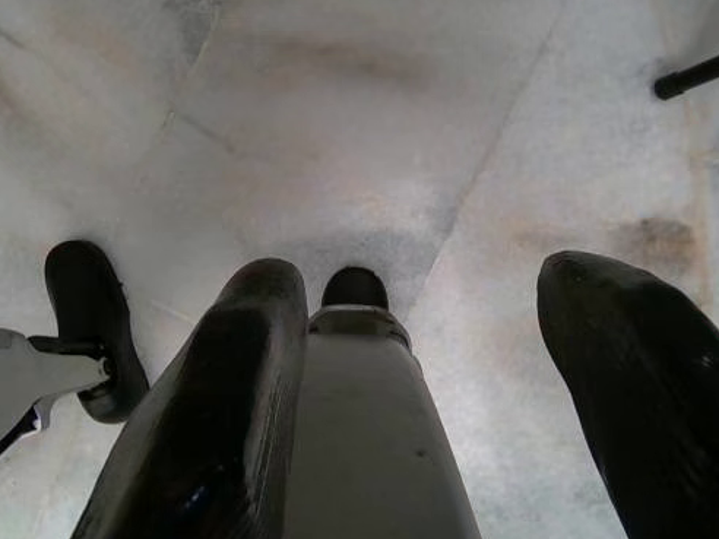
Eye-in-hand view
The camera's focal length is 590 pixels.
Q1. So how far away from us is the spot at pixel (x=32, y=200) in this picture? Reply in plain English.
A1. It's 624 mm away.

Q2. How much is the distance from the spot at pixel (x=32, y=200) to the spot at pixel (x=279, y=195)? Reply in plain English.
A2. ~265 mm

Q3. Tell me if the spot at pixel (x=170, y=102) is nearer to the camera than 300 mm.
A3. No

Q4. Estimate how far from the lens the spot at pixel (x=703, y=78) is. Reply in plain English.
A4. Roughly 557 mm from the viewpoint.

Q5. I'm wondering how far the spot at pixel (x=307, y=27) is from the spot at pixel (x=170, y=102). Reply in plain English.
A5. Approximately 164 mm.

